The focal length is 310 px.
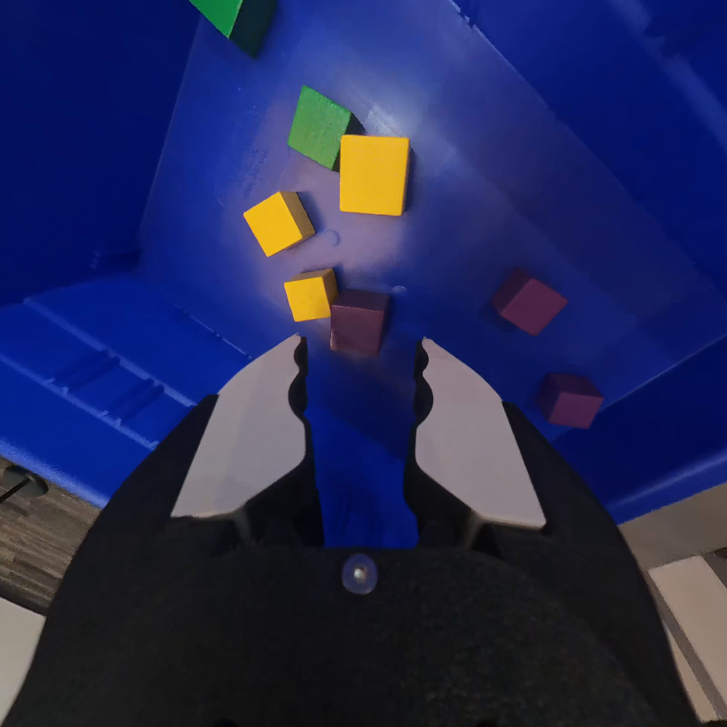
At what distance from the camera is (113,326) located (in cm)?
15.4

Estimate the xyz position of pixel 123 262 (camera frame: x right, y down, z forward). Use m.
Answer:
(-0.133, -0.056, 0.169)

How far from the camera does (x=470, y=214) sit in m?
0.137

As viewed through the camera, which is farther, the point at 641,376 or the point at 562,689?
the point at 641,376

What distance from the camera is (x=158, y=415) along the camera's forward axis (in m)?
0.141

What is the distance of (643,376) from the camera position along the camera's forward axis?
15.9 centimetres

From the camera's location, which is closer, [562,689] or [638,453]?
[562,689]

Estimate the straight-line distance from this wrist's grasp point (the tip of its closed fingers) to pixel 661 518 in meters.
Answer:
0.243

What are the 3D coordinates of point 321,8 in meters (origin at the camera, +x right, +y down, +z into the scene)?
(-0.016, -0.131, 0.113)

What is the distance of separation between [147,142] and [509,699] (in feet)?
0.677

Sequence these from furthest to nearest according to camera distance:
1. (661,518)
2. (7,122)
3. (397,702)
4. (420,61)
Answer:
1. (661,518)
2. (420,61)
3. (7,122)
4. (397,702)

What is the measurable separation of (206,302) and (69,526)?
2.864m

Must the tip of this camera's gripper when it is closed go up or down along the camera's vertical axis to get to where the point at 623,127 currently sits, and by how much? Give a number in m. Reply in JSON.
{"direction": "up", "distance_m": 0.066}

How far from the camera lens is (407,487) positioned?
0.251 feet

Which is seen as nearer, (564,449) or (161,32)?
(161,32)

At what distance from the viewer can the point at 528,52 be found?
0.101 m

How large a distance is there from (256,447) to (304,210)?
11.7 centimetres

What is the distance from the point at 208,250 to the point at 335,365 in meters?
0.094

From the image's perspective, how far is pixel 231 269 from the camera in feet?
0.551

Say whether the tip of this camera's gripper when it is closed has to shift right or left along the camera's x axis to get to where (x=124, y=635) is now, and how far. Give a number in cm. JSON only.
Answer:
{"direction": "left", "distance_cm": 3.2}

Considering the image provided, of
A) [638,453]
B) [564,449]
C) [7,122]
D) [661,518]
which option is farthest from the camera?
[661,518]

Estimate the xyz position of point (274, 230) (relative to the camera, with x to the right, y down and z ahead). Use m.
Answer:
(-0.039, -0.058, 0.134)

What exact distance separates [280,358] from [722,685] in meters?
1.823

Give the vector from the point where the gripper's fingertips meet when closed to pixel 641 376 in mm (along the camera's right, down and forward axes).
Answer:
(146, 17, 16)

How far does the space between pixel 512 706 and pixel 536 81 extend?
16.6 centimetres

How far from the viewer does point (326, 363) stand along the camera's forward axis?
0.187 metres

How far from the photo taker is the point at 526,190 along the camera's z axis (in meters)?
0.129
